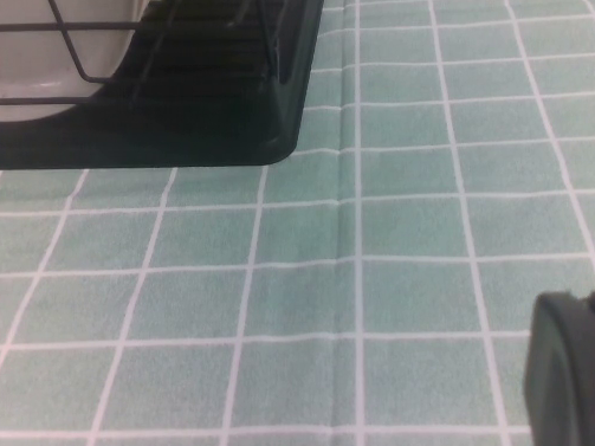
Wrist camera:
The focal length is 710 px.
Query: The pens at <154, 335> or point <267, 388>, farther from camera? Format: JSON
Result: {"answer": null}
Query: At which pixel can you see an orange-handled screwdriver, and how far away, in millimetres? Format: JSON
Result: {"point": null, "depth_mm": null}
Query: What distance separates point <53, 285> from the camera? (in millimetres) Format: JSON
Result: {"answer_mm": 315}
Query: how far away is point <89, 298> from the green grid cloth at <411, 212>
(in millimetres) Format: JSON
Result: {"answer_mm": 145}
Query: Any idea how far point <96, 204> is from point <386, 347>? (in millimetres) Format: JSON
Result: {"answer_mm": 166}
